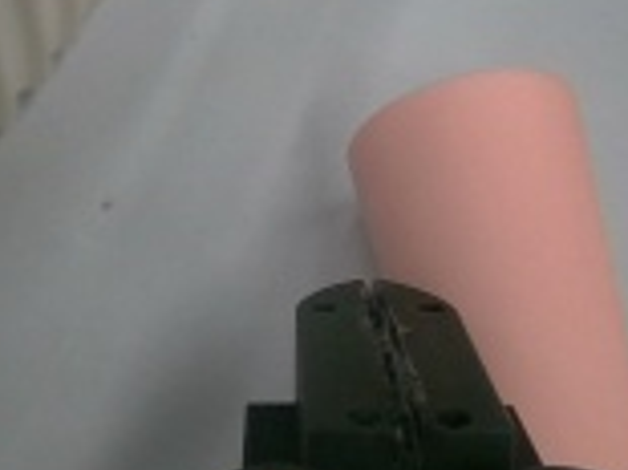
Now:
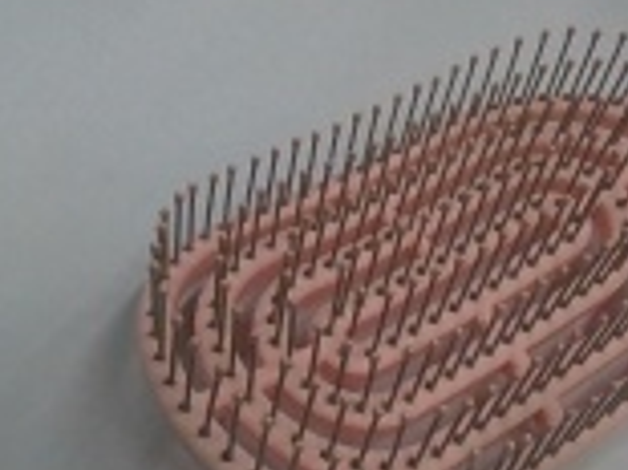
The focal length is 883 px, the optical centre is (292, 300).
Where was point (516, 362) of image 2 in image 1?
out of view
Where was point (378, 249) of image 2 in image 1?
out of view
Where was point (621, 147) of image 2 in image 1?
out of view
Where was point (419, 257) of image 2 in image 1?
out of view
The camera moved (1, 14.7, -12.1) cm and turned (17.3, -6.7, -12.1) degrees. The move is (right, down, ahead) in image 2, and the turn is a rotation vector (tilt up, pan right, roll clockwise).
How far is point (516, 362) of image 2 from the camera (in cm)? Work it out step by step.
In image 1: out of view, so can't triangulate
Estimated depth: about 15.5 cm
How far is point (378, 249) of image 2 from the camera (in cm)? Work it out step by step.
In image 1: out of view, so can't triangulate
Estimated depth: about 16.4 cm
